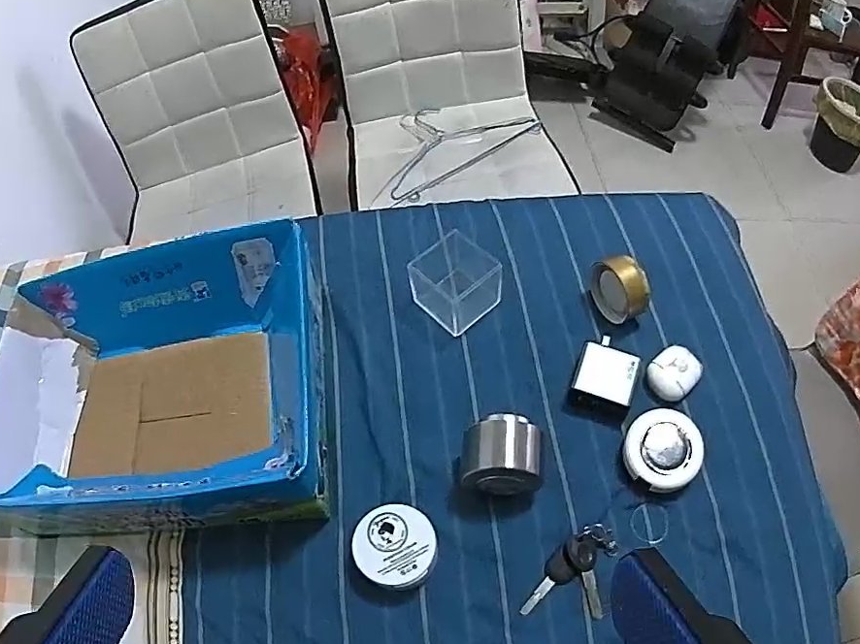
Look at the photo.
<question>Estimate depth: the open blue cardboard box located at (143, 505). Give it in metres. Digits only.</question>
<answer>0.445</answer>
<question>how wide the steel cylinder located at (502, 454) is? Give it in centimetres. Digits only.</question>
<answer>6.1</answer>
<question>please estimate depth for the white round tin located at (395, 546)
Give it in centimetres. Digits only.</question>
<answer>45.2</answer>
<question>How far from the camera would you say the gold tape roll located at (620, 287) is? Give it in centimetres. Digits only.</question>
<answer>50.8</answer>
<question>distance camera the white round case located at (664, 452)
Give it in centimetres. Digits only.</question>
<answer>45.8</answer>
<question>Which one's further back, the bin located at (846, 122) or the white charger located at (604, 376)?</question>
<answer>bin</answer>
